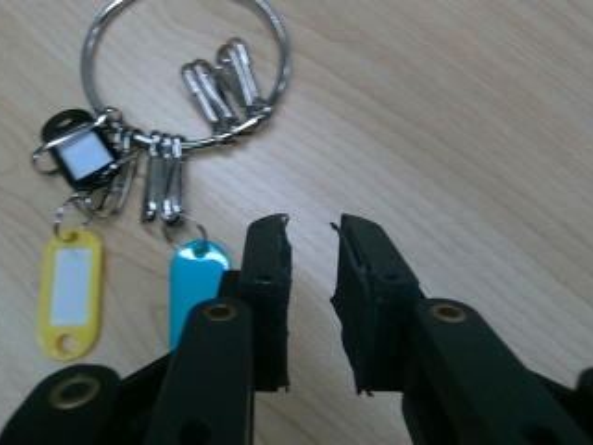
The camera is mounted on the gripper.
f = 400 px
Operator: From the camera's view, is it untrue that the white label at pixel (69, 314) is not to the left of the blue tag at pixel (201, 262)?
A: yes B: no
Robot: A
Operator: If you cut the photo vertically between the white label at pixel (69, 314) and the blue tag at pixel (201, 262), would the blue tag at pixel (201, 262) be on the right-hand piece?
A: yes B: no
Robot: A
